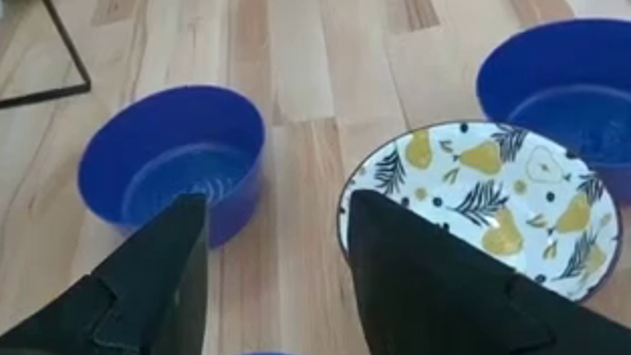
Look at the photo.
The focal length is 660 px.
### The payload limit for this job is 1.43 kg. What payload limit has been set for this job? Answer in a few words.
1.43 kg

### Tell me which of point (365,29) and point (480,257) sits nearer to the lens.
Point (480,257).

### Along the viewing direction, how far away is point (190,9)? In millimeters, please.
Close to 598 millimeters.

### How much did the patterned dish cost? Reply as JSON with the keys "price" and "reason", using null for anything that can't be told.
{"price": null, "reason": "The photo doesn't show what the dish cost."}

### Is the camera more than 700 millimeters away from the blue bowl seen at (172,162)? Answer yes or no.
no

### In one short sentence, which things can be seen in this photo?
Blue bowls, a pear-patterned dish, a bent black bar and black gripper fingers are seen over a wooden surface.

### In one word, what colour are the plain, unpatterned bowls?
Blue

